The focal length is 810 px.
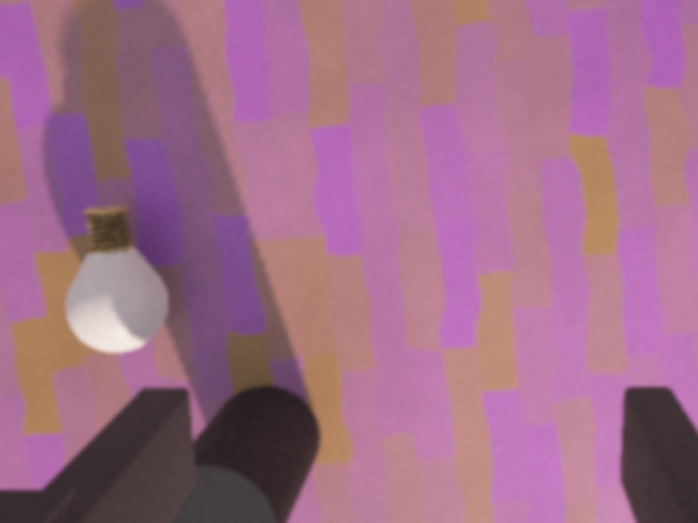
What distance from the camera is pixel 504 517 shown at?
0.248 m

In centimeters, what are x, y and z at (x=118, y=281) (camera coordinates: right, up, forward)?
(-6.0, -0.5, 22.9)

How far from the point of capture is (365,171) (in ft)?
0.773

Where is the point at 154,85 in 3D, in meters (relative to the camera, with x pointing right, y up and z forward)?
(-0.054, 0.051, 0.240)

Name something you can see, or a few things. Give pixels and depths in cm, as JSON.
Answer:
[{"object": "cylinder", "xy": [238, 493], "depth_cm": 19.7}, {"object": "bulb", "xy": [116, 286], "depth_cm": 22.8}]

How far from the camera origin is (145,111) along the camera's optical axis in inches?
9.53

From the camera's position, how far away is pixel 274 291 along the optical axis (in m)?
0.246

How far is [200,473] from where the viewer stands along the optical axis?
19.7 cm

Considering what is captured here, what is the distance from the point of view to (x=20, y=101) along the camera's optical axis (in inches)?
9.72

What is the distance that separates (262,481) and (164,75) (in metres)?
0.117

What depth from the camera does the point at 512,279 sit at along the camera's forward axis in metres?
0.235

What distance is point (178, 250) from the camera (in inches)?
9.77

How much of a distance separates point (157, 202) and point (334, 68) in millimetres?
65
